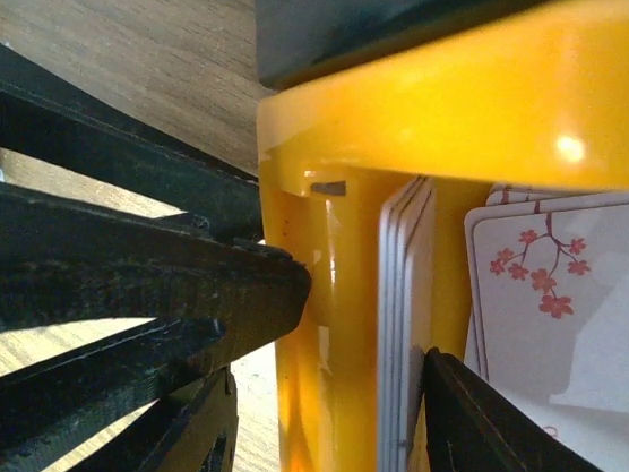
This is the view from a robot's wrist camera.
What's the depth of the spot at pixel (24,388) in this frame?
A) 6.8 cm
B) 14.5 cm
A
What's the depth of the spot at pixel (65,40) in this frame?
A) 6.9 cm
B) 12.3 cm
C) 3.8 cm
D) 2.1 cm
B
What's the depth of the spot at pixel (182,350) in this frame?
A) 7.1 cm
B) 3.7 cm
A
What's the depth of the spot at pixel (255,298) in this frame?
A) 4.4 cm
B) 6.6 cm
B
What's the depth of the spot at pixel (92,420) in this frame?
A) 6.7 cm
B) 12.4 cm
A
